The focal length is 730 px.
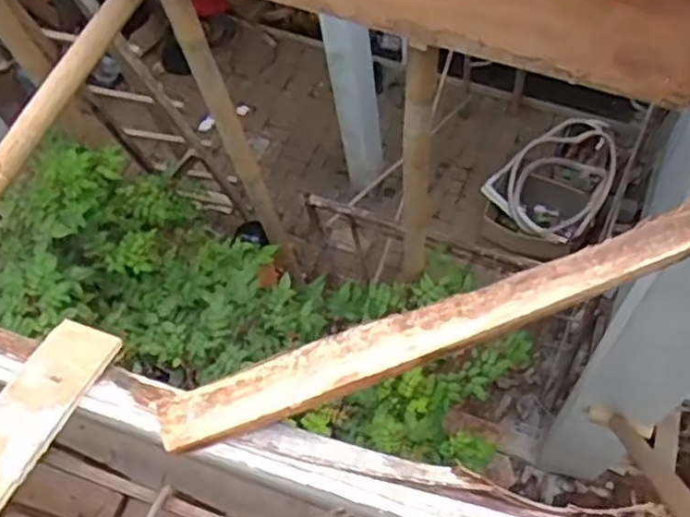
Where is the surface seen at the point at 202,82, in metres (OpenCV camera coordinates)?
(-0.348, -0.437, 1.898)

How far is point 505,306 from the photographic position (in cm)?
70.9

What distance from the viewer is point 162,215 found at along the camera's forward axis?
2.44 m

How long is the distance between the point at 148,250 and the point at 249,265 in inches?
11.80

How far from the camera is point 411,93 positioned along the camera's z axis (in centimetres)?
159.2

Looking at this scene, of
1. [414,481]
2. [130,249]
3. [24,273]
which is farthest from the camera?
[130,249]

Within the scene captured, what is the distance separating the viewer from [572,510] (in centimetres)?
66.8

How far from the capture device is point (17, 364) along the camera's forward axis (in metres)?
0.77

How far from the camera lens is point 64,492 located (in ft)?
3.14

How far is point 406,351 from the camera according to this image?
0.69 m

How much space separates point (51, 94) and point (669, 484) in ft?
5.47

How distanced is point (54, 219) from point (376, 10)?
3.844 feet

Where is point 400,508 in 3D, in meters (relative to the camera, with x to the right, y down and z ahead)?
(0.052, 0.233, 0.673)

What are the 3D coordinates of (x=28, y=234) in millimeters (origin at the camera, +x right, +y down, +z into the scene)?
(-848, -60, 2089)

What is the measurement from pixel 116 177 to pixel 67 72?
795mm

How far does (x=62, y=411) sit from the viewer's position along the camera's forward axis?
0.73 m

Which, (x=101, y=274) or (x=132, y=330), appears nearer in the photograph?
(x=132, y=330)

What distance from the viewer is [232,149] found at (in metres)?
2.15

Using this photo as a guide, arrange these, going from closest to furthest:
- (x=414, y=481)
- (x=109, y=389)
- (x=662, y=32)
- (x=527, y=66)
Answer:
(x=414, y=481), (x=109, y=389), (x=662, y=32), (x=527, y=66)

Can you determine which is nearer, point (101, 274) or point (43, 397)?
point (43, 397)

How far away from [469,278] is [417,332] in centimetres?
192.9

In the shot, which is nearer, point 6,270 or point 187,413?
point 187,413

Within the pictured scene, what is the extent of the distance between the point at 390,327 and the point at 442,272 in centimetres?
195.5
